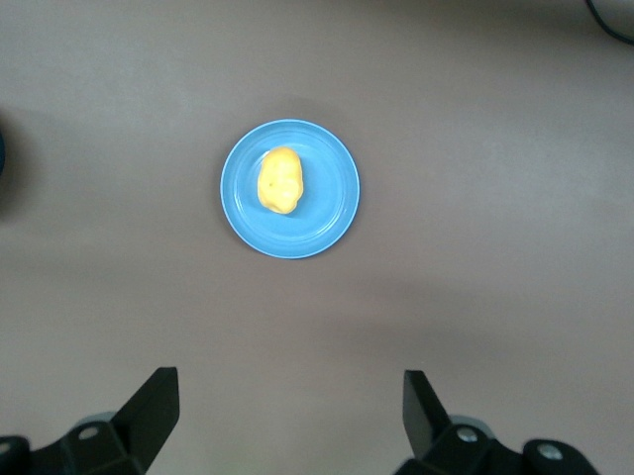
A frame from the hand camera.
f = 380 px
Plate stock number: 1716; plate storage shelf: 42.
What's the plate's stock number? 1716
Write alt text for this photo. A lumpy yellow item rests on a round blue plate on a plain grey surface, with black gripper fingers below.
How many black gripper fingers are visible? Two
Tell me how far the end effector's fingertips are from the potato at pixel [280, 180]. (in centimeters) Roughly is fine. 38cm
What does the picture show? It shows a yellow, potato-like object on a blue plate on a greyish surface, with two black gripper fingers at the bottom edge and bits of dark objects at the left edge and top right corner.
